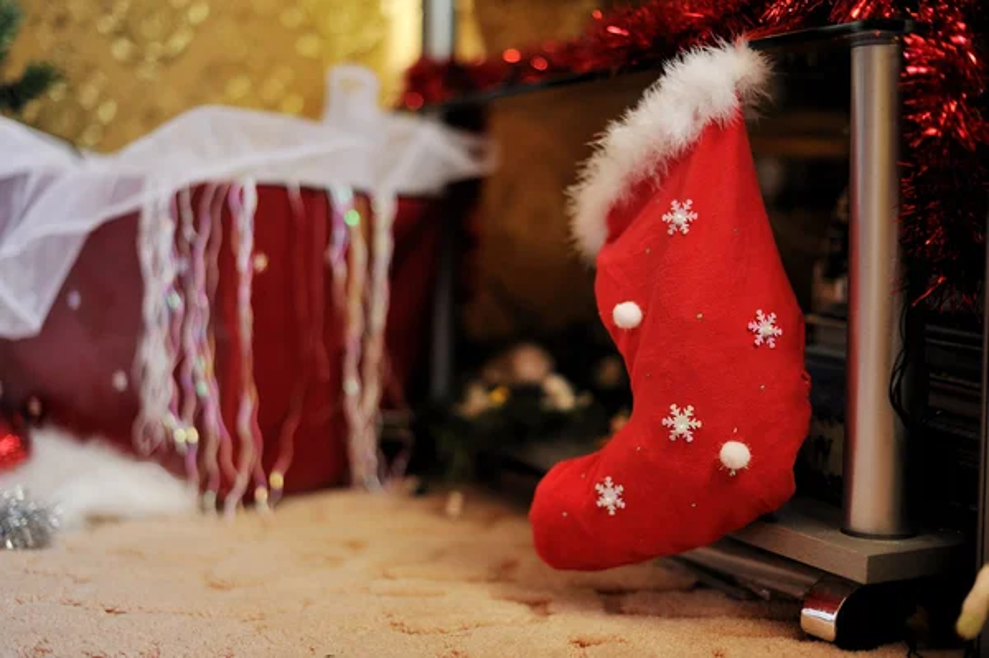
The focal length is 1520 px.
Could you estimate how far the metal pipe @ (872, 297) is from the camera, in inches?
45.5 in
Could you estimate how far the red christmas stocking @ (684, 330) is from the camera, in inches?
46.2 in
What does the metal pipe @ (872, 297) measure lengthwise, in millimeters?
379 mm
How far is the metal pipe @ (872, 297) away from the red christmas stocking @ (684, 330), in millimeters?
144 mm
